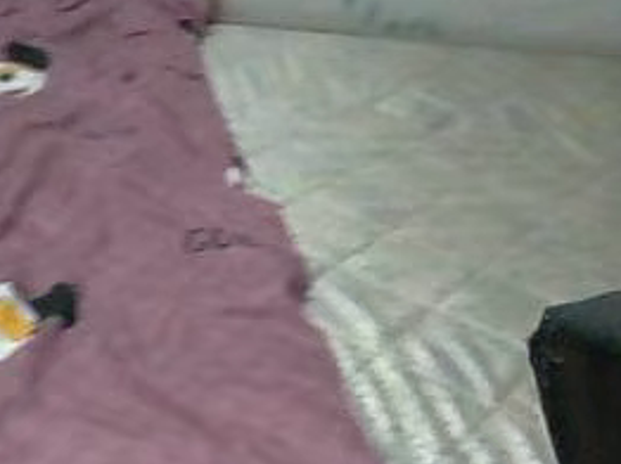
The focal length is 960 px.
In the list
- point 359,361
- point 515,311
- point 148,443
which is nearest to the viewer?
point 148,443

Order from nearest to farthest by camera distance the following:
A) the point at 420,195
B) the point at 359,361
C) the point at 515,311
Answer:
the point at 359,361
the point at 515,311
the point at 420,195

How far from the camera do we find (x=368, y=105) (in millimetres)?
1225

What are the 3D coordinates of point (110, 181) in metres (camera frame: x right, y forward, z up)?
(-0.183, 0.874, 0.046)

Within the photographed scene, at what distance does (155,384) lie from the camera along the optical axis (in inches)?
25.24

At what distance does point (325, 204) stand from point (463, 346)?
230 mm

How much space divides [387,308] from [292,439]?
233 millimetres

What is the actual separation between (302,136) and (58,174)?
0.322 metres

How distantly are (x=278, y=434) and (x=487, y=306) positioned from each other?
0.302 meters

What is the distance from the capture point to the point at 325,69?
4.296 feet

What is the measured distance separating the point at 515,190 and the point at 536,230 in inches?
3.28

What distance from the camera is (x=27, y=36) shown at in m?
1.114

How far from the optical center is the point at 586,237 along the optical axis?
3.317ft

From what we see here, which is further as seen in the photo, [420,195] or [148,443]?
[420,195]

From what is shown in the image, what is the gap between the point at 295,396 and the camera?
0.659m

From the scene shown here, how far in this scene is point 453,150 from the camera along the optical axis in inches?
45.09

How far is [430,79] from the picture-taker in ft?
4.412

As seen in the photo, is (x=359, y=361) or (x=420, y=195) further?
(x=420, y=195)

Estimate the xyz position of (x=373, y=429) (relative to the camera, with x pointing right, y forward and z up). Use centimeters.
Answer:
(4.2, 68.8, -13.9)

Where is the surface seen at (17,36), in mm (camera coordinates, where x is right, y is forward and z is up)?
(-342, 1107, 230)

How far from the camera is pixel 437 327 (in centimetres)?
81.5

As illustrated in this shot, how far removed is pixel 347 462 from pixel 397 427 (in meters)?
0.098
